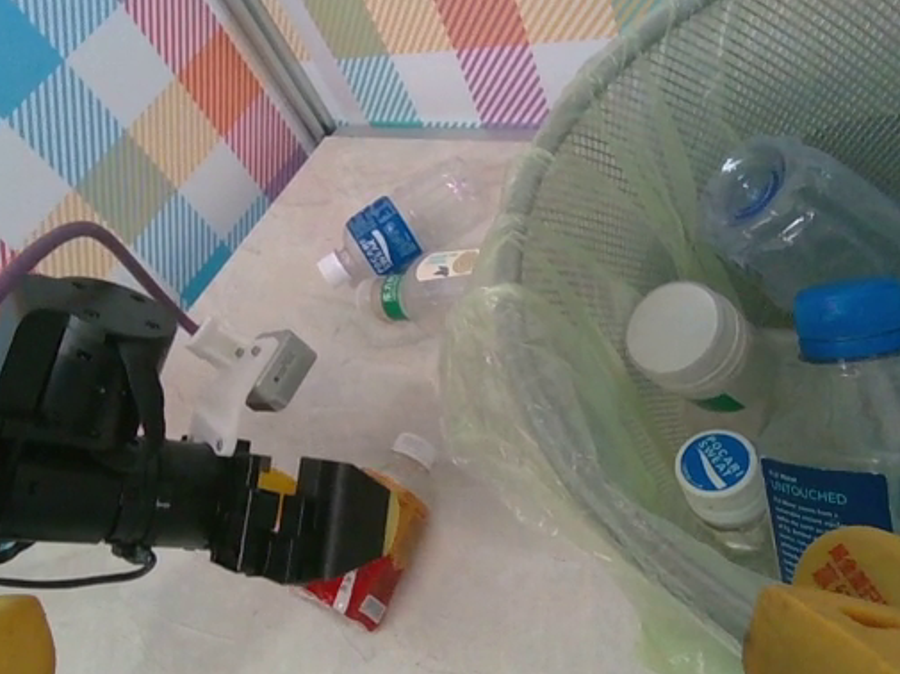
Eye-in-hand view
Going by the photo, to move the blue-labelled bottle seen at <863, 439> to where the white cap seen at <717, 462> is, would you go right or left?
Left.

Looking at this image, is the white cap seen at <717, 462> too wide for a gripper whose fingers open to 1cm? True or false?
True.

